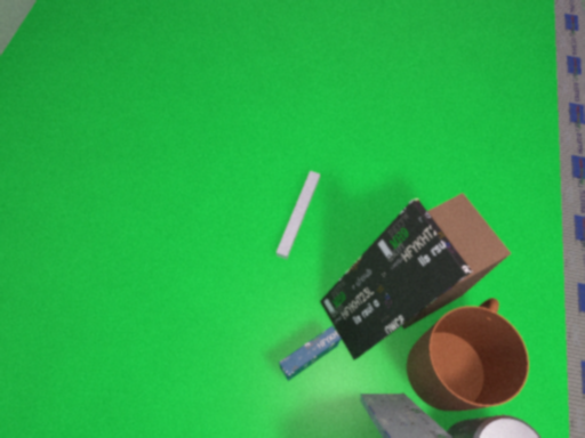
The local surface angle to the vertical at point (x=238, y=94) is 90 degrees.
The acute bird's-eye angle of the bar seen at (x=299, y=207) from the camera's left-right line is 70 degrees.
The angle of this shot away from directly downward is 26 degrees.
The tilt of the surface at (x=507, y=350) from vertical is 0 degrees.
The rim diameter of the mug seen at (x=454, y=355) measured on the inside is 97 mm.
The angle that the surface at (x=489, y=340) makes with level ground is 89 degrees.
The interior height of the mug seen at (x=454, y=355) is 114 mm.
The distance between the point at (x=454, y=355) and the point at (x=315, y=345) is 181 mm.
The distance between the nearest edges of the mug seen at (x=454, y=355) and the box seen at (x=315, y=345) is 86 mm.
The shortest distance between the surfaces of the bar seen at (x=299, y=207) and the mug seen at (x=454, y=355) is 199 mm.
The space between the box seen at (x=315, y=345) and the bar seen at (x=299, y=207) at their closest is 117 mm.
